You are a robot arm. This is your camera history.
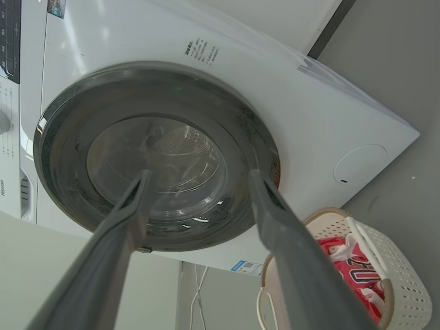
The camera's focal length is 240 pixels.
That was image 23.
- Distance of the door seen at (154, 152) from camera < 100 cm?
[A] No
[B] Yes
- B
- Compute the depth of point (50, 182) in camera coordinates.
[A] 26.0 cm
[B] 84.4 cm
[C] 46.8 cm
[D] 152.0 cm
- C
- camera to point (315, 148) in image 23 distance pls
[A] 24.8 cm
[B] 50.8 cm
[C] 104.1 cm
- B
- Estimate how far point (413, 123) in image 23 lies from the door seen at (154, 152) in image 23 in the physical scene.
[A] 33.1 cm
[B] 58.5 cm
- B
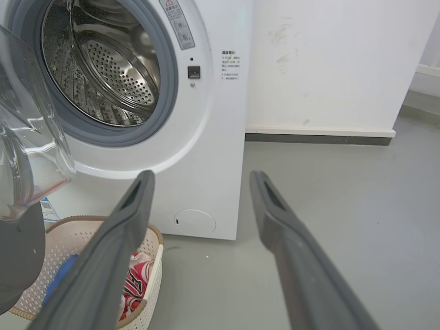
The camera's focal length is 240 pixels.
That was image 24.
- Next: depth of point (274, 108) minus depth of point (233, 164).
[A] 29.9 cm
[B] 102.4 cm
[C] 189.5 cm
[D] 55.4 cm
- D
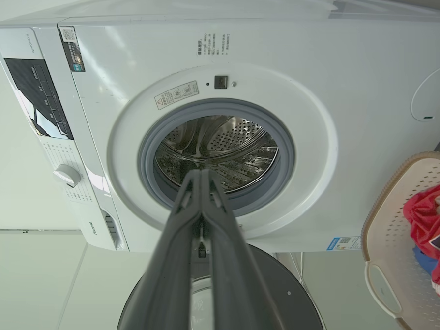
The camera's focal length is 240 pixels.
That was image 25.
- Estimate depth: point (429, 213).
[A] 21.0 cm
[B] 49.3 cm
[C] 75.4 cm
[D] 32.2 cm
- B
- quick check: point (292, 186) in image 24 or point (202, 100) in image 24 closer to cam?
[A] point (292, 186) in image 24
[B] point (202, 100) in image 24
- B
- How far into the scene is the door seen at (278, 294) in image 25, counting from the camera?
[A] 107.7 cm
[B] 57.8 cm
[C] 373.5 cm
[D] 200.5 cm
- B
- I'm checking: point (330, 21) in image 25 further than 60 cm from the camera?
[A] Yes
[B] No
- B
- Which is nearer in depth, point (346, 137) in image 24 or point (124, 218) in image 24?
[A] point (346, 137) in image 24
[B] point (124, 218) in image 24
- B
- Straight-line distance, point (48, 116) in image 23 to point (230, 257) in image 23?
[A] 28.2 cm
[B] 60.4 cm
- B
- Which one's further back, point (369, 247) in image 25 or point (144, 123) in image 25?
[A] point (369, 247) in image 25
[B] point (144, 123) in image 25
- A
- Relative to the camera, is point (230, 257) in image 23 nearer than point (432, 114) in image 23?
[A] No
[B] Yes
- A
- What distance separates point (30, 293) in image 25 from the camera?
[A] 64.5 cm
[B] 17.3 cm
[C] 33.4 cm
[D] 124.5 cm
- D
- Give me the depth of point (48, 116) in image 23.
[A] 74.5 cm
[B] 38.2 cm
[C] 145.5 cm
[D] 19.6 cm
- B
